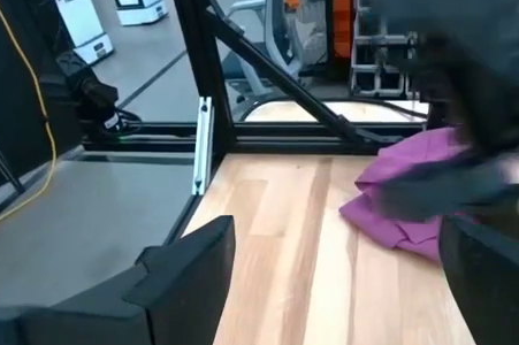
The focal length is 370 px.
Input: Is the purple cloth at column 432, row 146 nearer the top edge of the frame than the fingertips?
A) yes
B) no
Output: A)
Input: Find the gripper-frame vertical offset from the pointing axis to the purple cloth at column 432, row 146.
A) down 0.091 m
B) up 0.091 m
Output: A)
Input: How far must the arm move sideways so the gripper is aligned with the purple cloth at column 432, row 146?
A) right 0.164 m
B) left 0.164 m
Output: A)
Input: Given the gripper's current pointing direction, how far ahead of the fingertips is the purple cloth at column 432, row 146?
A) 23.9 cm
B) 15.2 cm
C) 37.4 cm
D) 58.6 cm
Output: C)
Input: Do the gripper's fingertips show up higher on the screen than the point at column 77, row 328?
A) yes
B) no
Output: A)
